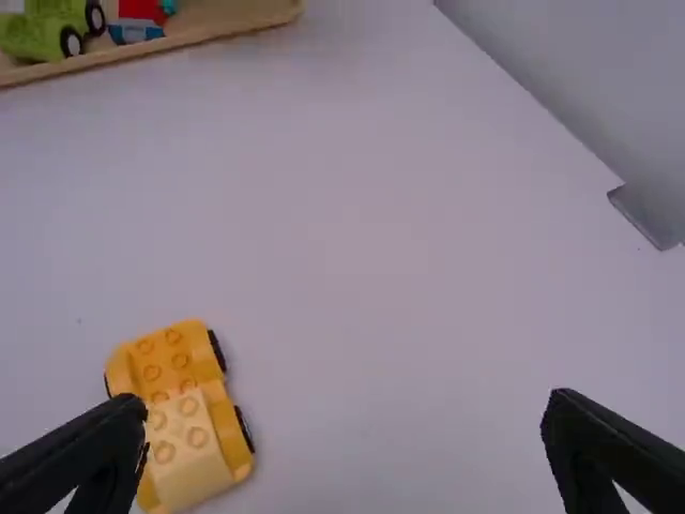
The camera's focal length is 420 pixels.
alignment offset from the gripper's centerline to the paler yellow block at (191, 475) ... left: 7 cm and down: 10 cm
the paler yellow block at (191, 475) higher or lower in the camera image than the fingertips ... lower
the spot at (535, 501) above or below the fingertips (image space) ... below
